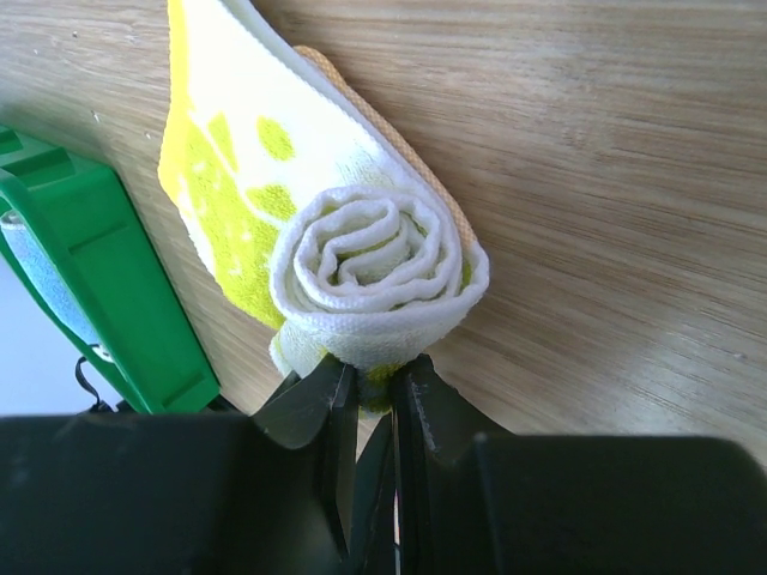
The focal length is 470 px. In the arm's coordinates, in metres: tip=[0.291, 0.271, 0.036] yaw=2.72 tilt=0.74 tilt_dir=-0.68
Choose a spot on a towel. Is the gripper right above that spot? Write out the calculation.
Towel: at (320, 222)
Spot straight below the gripper: (419, 309)
Gap right in the image ~ -0.006 m
Gap up in the image ~ 0.049 m
Image right, in the arm's axes = (cos(yaw), sin(yaw)) = (cos(2.72), sin(2.72)) = (-0.912, 0.409)
Image up, in the arm's axes = (-sin(yaw), cos(yaw)) = (-0.409, -0.912)
Move = gap right * image right + gap up * image up = -0.006 * (-0.912, 0.409) + 0.049 * (-0.409, -0.912) = (-0.015, -0.047) m
New position = tip + move = (0.291, 0.271) + (-0.015, -0.047) = (0.276, 0.224) m
Length of the move = sqrt((-0.015)**2 + (-0.047)**2) = 0.049 m
Lined up (within 0.02 m)? 0.049 >= 0.02, so no
